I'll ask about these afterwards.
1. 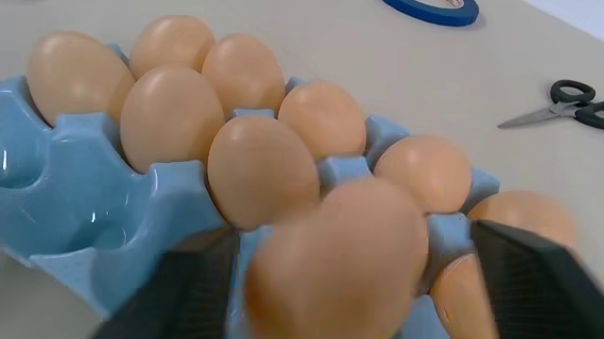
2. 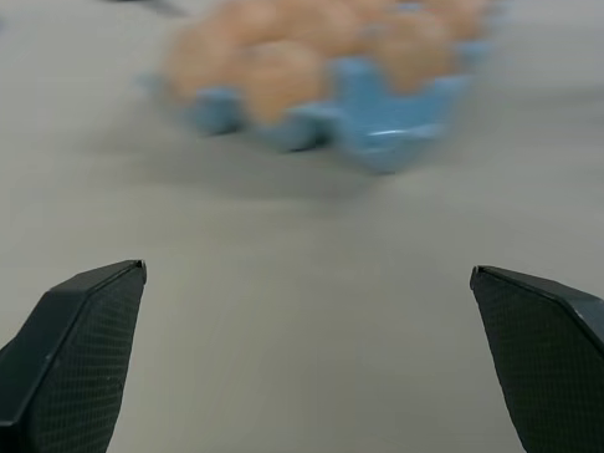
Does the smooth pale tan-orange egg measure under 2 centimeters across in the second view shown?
Nope.
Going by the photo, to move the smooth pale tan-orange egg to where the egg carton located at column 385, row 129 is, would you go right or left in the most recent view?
Right.
